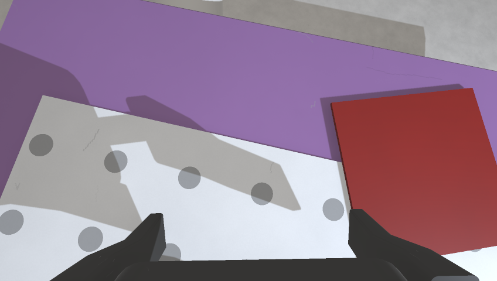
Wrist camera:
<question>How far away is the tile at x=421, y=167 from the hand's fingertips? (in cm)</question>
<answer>About 11.6 centimetres.</answer>
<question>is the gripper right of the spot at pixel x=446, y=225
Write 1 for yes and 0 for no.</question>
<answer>0</answer>
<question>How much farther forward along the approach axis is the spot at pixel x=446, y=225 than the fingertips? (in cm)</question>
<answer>About 2.3 centimetres.</answer>
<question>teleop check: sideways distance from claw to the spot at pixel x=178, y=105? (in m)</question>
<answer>Left: 0.051 metres.</answer>
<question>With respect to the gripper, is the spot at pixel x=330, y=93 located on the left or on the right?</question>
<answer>Right.</answer>
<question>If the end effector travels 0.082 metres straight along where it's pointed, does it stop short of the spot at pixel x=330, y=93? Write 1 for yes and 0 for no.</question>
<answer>0</answer>
